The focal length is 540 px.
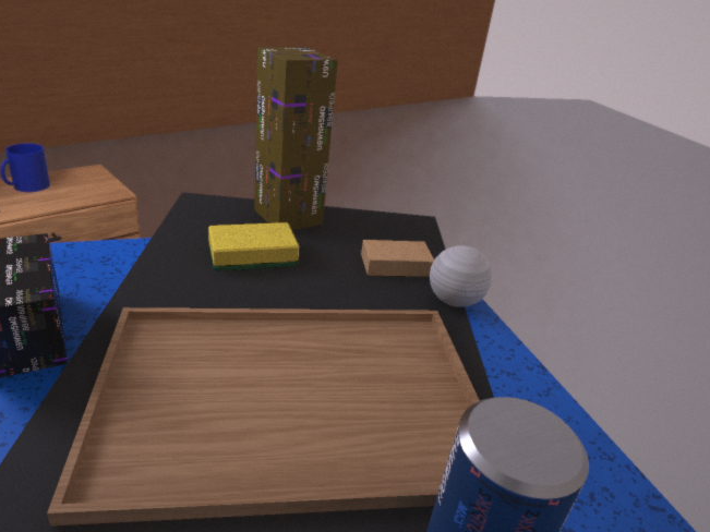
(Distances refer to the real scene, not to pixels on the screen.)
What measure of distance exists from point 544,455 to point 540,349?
1.804 meters

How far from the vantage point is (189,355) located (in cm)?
47.8

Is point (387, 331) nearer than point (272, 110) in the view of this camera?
Yes

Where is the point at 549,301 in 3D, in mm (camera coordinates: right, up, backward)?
(804, -147, -2262)

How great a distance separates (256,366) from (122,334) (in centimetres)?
12.7

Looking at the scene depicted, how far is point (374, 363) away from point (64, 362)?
0.267m

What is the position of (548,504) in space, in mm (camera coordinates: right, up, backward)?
(91, -112, -255)

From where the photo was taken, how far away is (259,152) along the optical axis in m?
0.704

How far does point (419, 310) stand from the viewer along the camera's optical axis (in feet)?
1.927

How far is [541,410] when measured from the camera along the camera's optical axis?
297mm

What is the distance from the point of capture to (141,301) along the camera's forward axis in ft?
1.784

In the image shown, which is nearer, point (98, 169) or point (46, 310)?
point (46, 310)

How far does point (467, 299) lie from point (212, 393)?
0.276 metres

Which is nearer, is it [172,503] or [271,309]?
[172,503]

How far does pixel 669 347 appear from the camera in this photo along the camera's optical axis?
2073mm

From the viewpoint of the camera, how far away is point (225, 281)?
59.2 cm

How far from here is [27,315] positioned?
1.371 feet
